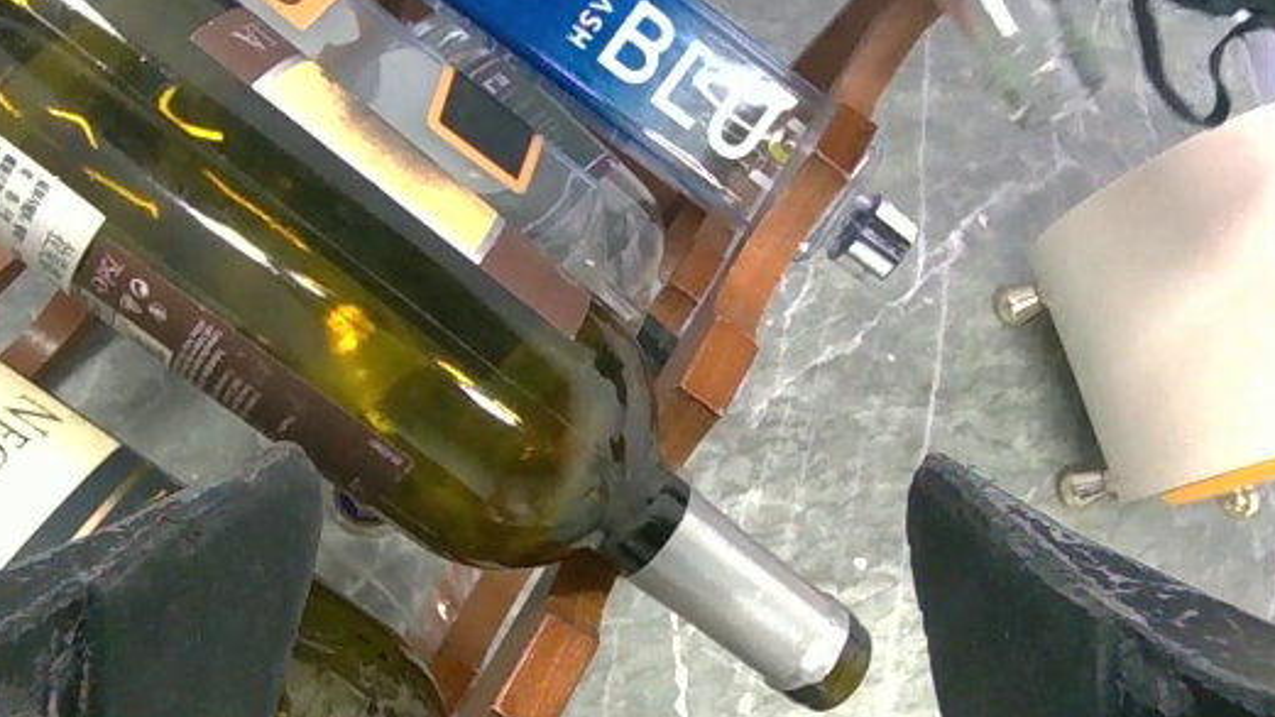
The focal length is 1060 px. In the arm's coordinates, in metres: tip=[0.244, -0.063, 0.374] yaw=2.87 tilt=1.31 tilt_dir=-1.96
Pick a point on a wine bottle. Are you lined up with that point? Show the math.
Wine bottle: at (47, 72)
Where the gripper would land if lowered straight down: (295, 667)
Gap right in the picture ~ -0.092 m
Gap up in the picture ~ 0.080 m
Picture right, in the arm's axes = (cos(yaw), sin(yaw)) = (cos(2.87), sin(2.87)) = (-0.963, 0.268)
Picture up, in the arm's axes = (-sin(yaw), cos(yaw)) = (-0.268, -0.963)
Move = gap right * picture right + gap up * picture up = -0.092 * (-0.963, 0.268) + 0.080 * (-0.268, -0.963) = (0.067, -0.102) m
Goal = tip + move = (0.244, -0.063) + (0.067, -0.102) = (0.311, -0.165) m
Distance to move = sqrt(0.067**2 + (-0.102)**2) = 0.122 m
Lined up (within 0.02 m)? 0.122 >= 0.02, so no
